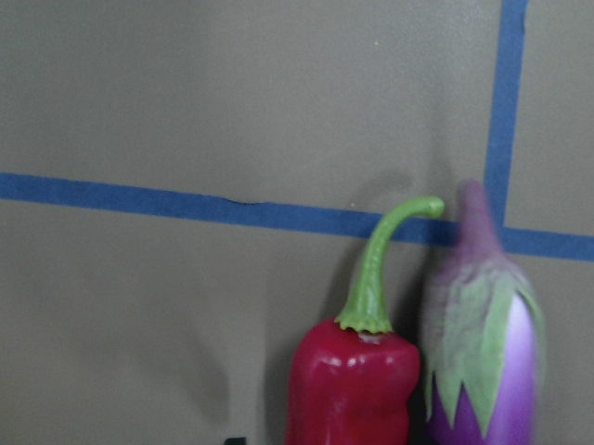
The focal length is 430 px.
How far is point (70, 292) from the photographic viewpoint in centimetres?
16.4

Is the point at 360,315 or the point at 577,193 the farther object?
the point at 577,193

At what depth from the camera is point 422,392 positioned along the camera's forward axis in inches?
5.80

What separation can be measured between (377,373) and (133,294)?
0.311 feet

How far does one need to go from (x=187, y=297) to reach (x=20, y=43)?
112 mm

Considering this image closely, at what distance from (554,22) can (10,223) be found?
0.218m

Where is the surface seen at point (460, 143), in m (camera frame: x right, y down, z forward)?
(0.062, -0.031, 0.163)

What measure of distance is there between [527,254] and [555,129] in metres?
0.049

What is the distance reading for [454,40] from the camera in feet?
0.527

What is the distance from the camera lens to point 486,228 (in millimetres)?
150

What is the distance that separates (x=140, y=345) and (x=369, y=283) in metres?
0.091

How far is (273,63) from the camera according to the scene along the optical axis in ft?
0.524

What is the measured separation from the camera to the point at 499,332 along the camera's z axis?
0.132 m

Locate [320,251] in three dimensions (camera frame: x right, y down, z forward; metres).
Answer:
(0.009, 0.010, 0.165)

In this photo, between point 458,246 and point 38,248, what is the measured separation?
15.4cm

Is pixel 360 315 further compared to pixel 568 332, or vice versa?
pixel 568 332

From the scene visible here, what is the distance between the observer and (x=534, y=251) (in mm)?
167

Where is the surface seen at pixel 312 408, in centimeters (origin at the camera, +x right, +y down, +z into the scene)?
(0.5, 5.8, 13.6)

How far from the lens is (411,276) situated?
167 millimetres

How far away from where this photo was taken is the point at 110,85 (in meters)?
0.159
